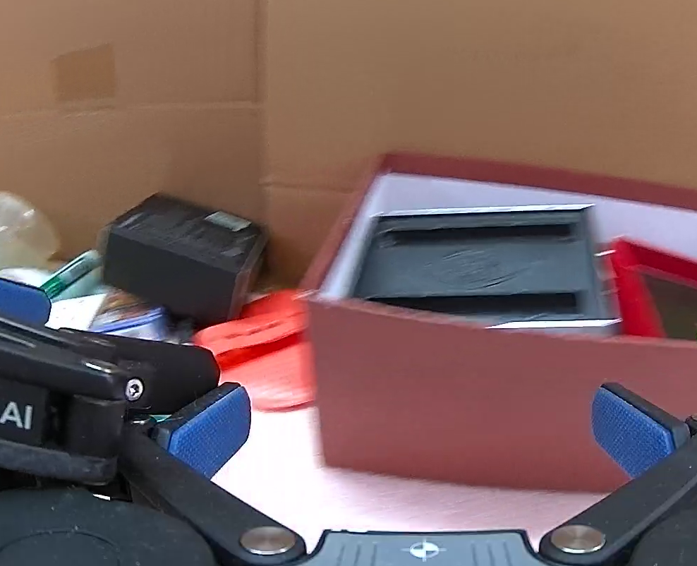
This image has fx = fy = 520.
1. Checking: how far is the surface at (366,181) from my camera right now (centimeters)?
31.9 cm, roughly.
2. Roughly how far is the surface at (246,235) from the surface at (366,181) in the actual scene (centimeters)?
My estimate is 10.9 cm.
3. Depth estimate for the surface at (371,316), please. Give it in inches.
The surface at (371,316) sits about 8.4 in away.
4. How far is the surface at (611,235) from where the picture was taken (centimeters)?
It's 34.7 cm away.
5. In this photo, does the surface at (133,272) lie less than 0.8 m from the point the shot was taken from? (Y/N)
Y
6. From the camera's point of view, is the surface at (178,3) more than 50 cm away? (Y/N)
N
